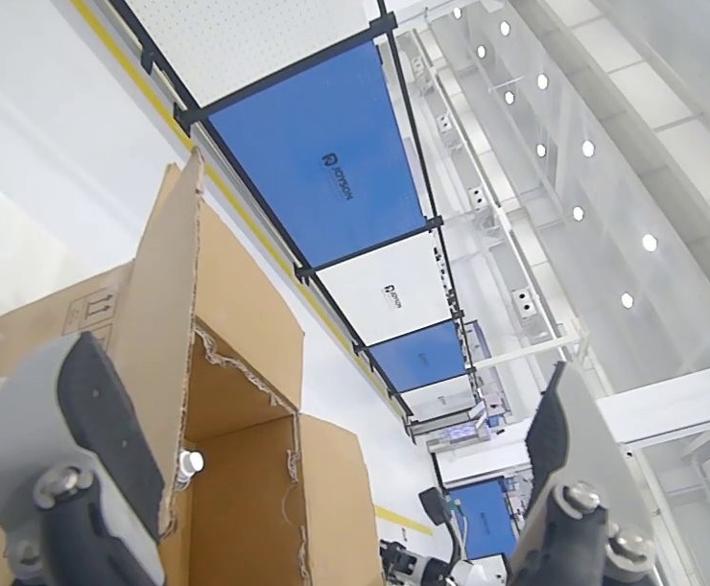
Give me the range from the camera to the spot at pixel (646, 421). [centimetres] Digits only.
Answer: 502
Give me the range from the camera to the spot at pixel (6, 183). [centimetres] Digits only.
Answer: 118
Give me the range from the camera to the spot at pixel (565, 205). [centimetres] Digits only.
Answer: 736
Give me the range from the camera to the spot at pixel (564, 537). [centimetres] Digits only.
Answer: 7
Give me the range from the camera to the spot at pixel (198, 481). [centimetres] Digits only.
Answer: 55
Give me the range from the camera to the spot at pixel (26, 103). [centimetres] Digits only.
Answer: 137
